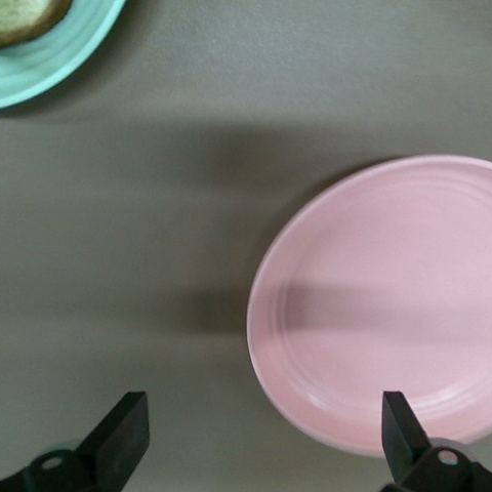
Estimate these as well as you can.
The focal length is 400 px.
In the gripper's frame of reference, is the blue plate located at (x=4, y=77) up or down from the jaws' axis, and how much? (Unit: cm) up: 14.0 centimeters
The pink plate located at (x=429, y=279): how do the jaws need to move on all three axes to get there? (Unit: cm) right: 9.5 centimeters, up: 3.7 centimeters, forward: 8.3 centimeters
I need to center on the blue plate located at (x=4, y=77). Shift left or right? left
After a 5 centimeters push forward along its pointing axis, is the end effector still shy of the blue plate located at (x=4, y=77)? no
